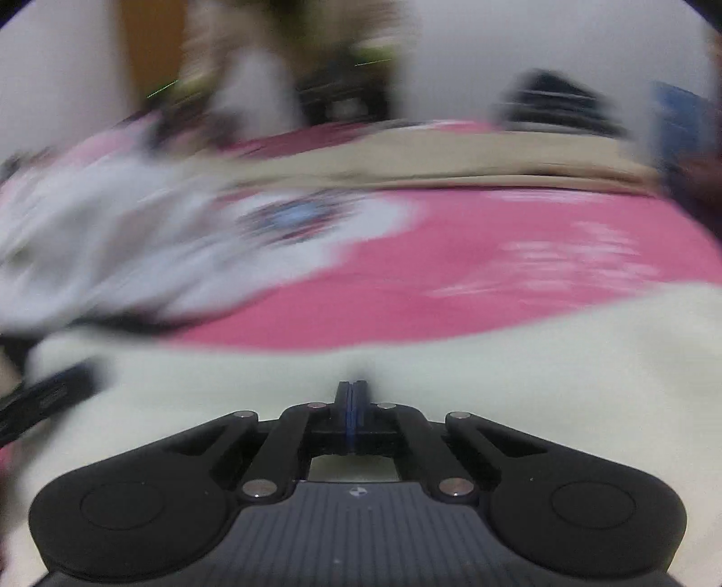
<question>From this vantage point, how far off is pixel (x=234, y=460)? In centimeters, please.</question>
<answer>6.9 cm.</answer>
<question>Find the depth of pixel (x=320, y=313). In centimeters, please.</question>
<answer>21.7 cm.</answer>
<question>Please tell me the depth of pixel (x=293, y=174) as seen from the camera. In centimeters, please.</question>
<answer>47.0 cm.</answer>
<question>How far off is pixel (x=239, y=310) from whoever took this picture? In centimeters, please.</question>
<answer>23.2 cm.</answer>
